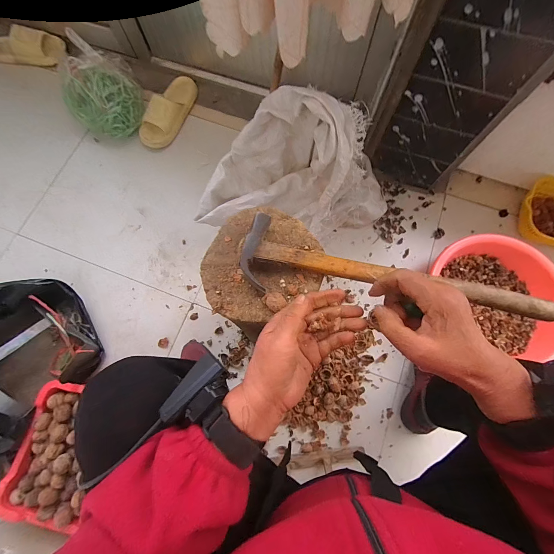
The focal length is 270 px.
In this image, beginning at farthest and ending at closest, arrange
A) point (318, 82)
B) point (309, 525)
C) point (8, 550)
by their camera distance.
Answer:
point (318, 82) > point (8, 550) > point (309, 525)

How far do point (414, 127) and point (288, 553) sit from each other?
81.3 cm

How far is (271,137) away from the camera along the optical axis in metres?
0.581

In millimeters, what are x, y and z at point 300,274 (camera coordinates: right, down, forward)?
(30, -3, 339)

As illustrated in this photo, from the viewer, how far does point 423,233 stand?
82.3 centimetres

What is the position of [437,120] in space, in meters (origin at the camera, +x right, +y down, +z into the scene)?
(0.375, -0.365, 0.632)

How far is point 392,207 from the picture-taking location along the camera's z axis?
2.775 feet

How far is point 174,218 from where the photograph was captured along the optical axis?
2.802 feet

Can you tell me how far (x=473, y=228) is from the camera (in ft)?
2.715

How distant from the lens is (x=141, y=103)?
901 millimetres

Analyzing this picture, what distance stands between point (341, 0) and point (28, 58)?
1.236 metres

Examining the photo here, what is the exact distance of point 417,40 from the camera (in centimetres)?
52.0

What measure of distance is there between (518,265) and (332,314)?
0.713 meters

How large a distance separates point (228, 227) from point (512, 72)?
60.4 centimetres

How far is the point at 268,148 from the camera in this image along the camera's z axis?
1.948 ft

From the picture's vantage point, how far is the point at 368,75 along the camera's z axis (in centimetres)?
74.6

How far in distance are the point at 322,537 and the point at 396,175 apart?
883mm

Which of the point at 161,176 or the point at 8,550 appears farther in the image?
the point at 161,176

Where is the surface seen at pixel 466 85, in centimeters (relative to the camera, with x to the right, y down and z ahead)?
(38.3, -38.7, 54.6)

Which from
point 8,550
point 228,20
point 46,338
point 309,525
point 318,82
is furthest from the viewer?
point 318,82

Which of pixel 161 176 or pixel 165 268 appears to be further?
pixel 161 176

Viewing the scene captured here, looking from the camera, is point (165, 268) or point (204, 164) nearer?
point (165, 268)

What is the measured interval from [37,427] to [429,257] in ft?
3.489
